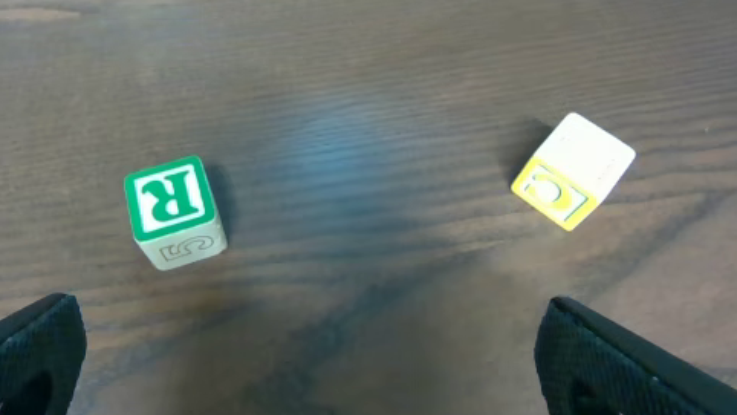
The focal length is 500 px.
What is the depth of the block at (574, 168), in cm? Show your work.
Physical size ≈ 4.0 cm
Endpoints: (542, 212), (603, 131)
Size in pixels = √((603 - 542)² + (212 - 131)²) = 101 px
Distance from the camera = focal length × physical size / size in pixels = 500 × 4.0 / 101 = 19.8 cm
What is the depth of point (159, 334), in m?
0.187
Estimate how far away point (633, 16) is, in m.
0.279
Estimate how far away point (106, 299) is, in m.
0.194
